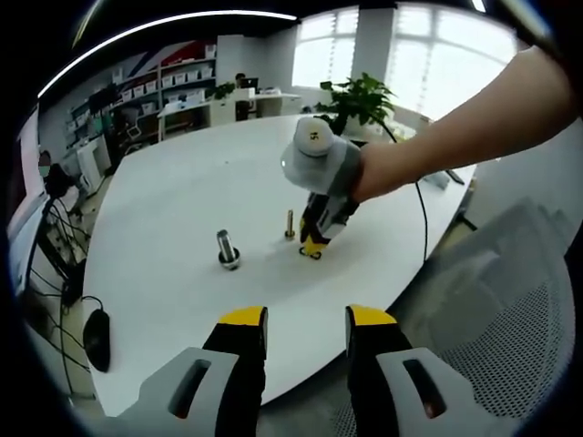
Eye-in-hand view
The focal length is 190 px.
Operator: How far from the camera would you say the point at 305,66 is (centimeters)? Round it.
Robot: 290 cm
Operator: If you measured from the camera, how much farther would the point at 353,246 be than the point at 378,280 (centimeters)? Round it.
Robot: 5 cm
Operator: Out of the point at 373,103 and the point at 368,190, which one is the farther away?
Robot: The point at 373,103
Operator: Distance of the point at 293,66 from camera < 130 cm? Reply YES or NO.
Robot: NO
